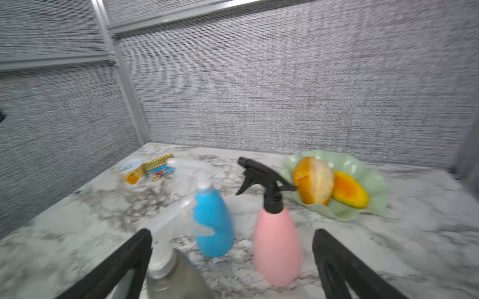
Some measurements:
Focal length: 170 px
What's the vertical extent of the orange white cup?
0.067 metres

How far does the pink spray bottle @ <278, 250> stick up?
0.188 metres

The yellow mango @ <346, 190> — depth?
0.391 metres

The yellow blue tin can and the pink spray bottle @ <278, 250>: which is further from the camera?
the yellow blue tin can

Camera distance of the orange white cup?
0.539 metres

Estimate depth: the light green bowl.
0.376 metres

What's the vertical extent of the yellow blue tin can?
0.054 metres

